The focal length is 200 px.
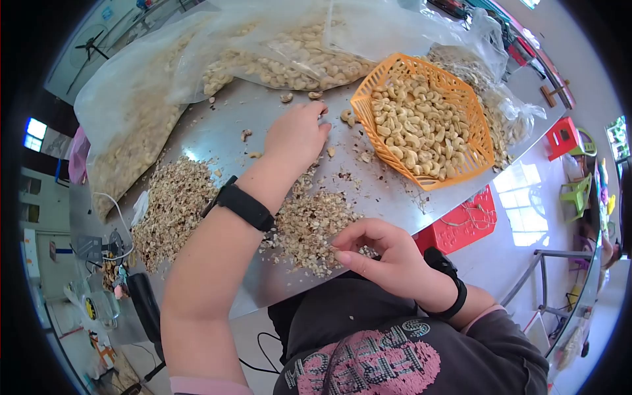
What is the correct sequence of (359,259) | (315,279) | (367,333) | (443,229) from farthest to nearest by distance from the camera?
(443,229) > (315,279) > (367,333) > (359,259)

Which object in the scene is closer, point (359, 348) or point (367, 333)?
point (359, 348)

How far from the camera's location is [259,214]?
188mm

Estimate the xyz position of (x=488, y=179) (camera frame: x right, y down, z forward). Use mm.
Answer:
(316, -59, 305)

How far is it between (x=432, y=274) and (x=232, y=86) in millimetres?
464

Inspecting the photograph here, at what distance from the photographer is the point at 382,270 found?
188 millimetres

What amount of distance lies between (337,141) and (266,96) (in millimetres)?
161

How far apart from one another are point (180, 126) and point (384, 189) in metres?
0.42

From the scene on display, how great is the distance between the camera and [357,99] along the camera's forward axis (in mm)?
259

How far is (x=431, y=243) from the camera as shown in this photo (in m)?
0.52

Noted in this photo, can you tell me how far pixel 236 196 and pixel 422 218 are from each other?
0.27 meters

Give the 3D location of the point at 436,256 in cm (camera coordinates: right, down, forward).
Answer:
(15.8, 6.8, 26.0)

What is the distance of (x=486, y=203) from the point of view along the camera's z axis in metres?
0.51

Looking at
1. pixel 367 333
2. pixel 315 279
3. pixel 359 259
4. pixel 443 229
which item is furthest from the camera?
pixel 443 229

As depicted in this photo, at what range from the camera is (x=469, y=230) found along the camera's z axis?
0.50 meters

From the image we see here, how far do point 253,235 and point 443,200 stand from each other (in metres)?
0.29

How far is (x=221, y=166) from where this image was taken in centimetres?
30.1

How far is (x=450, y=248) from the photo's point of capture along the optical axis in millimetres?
515

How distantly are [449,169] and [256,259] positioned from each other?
0.34m

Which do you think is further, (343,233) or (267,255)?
(267,255)

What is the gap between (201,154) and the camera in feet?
1.00

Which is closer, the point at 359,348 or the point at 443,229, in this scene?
the point at 359,348

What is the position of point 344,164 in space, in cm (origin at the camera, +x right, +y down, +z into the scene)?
(2.4, -6.8, 30.3)
